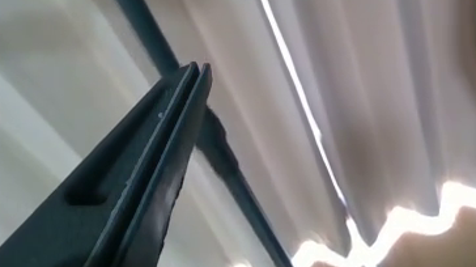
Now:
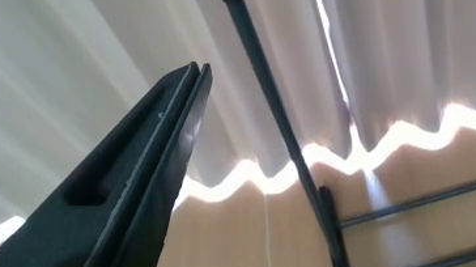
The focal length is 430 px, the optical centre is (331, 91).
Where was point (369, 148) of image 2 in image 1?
[369, 241]
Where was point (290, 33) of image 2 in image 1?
[283, 148]
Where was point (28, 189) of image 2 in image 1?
out of view
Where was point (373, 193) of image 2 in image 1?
out of view
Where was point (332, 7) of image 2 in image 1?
[325, 118]
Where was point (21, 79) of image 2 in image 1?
out of view
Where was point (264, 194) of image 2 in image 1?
out of view
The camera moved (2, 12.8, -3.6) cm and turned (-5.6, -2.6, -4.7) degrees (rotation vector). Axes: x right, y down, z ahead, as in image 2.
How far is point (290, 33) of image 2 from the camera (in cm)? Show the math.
Same point in image 1: (283, 148)
Lens distortion: small
Without the rotation = (283, 148) rotated by (5.6, 2.6, 4.7) degrees = (300, 102)
Parallax in y = 102 - 33 = 69 px
Pixels from centre = 102 - 91 = 11 px
Depth = (focal length * move down - pixels from centre * move ahead) / parallax = (430 * 12.8 - 11 * (-3.6)) / 69 = (5504 - (-39.6)) / 69 = 5543.6 / 69 = 80.3 cm
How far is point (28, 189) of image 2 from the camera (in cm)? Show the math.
Same point in image 1: out of view, so can't triangulate
Depth ≈ 102.1 cm
